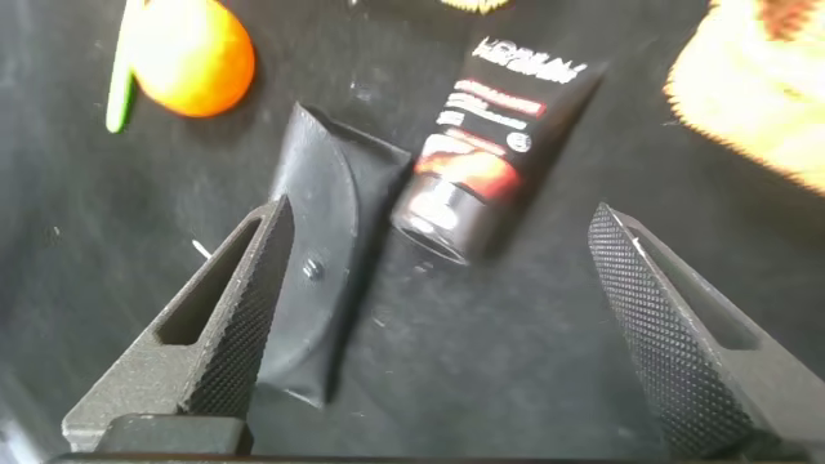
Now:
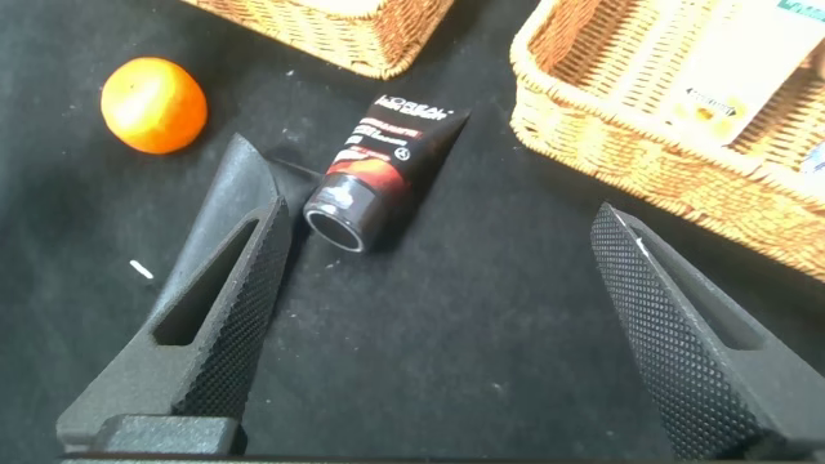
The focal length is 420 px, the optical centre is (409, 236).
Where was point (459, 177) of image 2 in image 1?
[588, 164]
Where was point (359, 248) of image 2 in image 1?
[459, 261]
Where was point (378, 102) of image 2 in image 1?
[477, 52]
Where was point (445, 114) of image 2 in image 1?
[573, 71]
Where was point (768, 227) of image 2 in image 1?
out of view
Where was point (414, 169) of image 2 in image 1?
[533, 159]
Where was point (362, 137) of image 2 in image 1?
[464, 114]
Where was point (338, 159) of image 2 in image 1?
[432, 150]
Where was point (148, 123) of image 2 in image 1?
[188, 85]
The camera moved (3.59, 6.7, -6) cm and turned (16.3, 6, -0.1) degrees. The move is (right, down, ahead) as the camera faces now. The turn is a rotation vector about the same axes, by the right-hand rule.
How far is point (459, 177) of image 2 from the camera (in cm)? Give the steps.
Match in image 1: (588, 164)
Lens distortion: small
Corrected for the turn = (588, 164) rotated by (-16.3, -6, 0.1) degrees = (537, 285)
Shift in y = 285 − 177 = 108 px
Pixels from centre = 285 − 236 = 49 px
Depth = (focal length × move down − pixels from centre × move ahead) / shift = (420 × 6.7 − 49 × (-6)) / 108 = (2814 − (-294)) / 108 = 3108 / 108 = 28.8 cm
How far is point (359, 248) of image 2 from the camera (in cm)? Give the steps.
Match in image 1: (459, 261)
Lens distortion: small
Corrected for the turn = (459, 261) rotated by (-16.3, -6, 0.1) degrees = (416, 386)
Shift in y = 386 − 248 = 138 px
Pixels from centre = 386 − 236 = 150 px
Depth = (focal length × move down − pixels from centre × move ahead) / shift = (420 × 6.7 − 150 × (-6)) / 138 = (2814 − (-900)) / 138 = 3714 / 138 = 26.9 cm
